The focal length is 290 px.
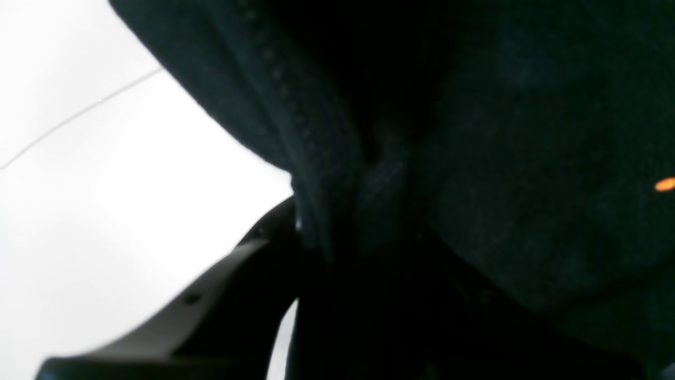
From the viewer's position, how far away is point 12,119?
0.17 meters

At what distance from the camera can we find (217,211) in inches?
6.45

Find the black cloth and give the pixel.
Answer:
(500, 185)

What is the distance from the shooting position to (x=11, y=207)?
0.671 ft
